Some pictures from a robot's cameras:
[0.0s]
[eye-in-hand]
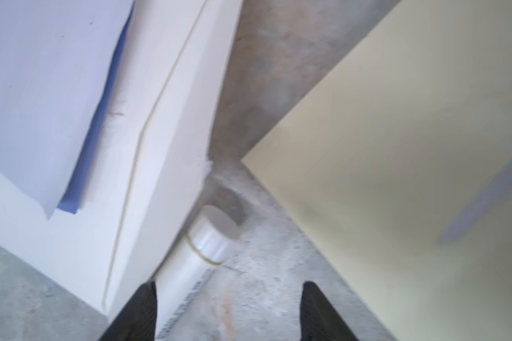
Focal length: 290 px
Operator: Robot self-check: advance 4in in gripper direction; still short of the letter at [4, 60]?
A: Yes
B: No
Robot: A
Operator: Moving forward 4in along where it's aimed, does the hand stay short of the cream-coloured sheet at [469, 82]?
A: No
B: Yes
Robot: A
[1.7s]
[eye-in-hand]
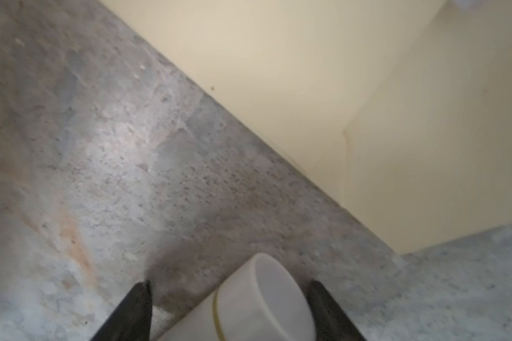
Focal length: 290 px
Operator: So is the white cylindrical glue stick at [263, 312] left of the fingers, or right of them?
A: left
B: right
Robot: B
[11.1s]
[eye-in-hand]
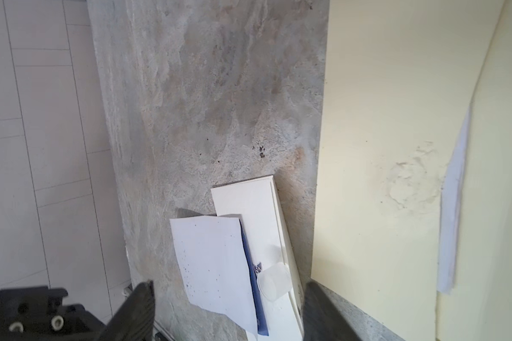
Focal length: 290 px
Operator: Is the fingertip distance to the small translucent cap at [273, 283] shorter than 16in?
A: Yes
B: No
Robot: A
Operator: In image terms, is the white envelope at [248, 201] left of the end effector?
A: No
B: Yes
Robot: A
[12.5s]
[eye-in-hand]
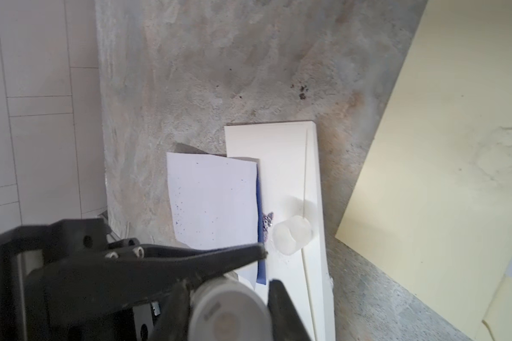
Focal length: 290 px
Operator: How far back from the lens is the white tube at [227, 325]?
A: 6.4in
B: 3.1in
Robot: B
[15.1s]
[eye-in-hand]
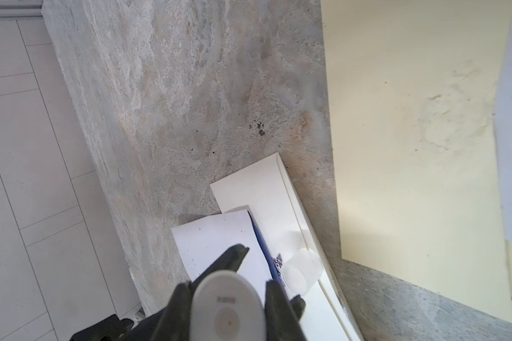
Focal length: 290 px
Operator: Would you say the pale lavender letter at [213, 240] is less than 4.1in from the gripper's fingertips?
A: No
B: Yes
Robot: A
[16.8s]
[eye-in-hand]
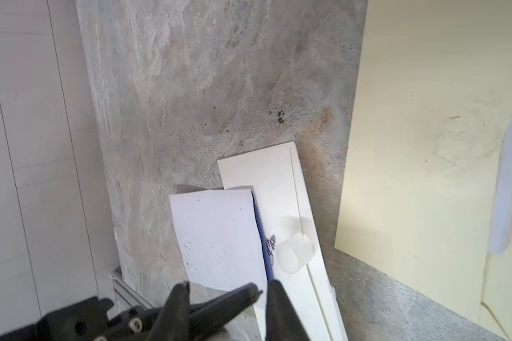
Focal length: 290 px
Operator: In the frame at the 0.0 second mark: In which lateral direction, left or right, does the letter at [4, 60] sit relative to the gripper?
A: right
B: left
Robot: B
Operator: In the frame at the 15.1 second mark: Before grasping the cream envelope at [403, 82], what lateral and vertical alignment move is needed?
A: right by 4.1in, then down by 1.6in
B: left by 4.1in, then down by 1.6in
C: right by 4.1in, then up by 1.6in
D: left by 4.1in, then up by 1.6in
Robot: C
